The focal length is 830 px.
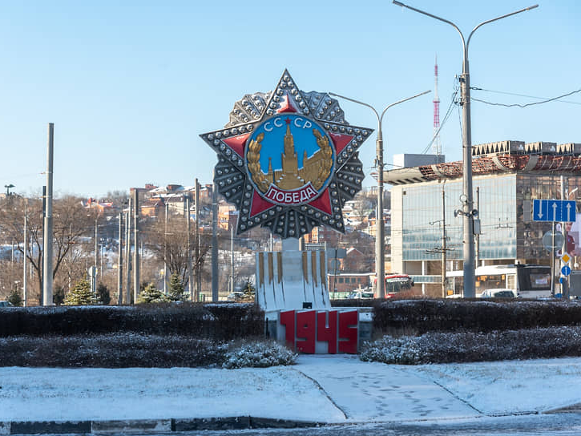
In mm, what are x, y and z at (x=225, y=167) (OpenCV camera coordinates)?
(-1971, -1521, 25270)

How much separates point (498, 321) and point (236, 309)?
6.59 metres

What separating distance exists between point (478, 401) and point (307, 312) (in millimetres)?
8204

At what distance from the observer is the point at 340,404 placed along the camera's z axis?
1280cm

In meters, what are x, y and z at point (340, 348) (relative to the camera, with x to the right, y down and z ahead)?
(1.26, 3.26, 20.84)

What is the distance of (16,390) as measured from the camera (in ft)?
43.8

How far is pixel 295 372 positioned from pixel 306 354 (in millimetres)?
5122

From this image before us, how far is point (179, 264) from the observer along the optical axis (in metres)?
74.4

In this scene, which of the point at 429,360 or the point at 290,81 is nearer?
the point at 429,360

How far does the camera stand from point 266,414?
11.9m

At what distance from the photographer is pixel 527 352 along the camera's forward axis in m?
17.8

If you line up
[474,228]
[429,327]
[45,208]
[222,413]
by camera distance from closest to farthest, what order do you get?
[222,413], [429,327], [474,228], [45,208]

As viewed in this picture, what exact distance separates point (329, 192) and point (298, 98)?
3.04m

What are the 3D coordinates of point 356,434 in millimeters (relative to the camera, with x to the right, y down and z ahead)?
(862, 2844, 10927)

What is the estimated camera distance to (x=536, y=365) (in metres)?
16.2

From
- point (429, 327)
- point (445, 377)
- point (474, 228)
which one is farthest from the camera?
point (474, 228)

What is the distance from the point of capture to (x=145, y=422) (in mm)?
11465

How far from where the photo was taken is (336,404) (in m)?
12.8

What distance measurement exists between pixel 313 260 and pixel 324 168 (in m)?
2.83

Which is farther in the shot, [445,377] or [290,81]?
[290,81]

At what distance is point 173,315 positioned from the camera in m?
19.8

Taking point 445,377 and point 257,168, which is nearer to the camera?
point 445,377

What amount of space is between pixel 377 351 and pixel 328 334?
2976 millimetres
